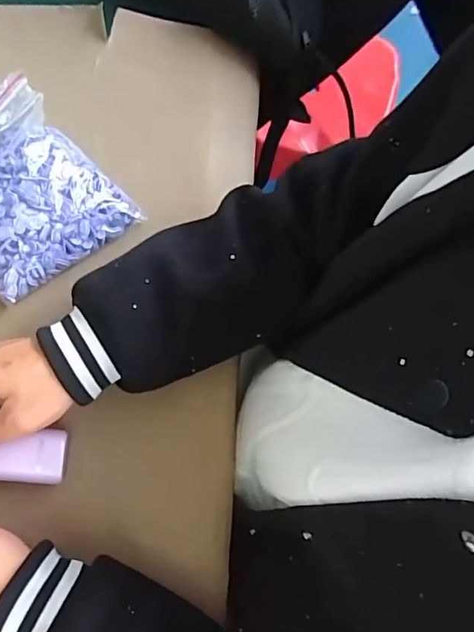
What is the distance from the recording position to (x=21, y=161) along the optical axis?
0.430 meters

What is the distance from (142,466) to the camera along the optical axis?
0.413 meters

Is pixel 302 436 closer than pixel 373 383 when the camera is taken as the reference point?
No

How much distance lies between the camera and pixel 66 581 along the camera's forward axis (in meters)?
0.319

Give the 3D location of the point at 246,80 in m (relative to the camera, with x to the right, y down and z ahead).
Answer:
(0.000, -0.232, 0.547)

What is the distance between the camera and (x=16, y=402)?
32.6cm

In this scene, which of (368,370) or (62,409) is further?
(62,409)

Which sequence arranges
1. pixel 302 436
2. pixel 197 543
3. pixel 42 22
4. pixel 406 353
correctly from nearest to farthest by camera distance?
pixel 406 353 < pixel 302 436 < pixel 197 543 < pixel 42 22

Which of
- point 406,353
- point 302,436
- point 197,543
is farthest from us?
point 197,543

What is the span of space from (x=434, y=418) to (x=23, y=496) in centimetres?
30.3

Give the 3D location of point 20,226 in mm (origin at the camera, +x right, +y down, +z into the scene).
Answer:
(-184, -71, 405)

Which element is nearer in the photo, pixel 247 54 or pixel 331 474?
pixel 331 474

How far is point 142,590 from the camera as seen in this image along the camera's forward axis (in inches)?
13.15

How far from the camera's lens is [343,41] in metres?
0.603

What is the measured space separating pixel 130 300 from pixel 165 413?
12.8cm

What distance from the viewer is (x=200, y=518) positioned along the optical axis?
0.408m

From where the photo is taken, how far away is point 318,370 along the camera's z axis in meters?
0.309

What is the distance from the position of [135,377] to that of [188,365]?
0.143 ft

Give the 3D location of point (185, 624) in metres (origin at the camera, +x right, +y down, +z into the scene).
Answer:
(-0.037, 0.214, 0.326)

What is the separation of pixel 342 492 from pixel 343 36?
51.3cm

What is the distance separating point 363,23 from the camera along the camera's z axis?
590 millimetres

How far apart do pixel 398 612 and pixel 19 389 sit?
0.255 meters

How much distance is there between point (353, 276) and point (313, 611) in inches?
7.67
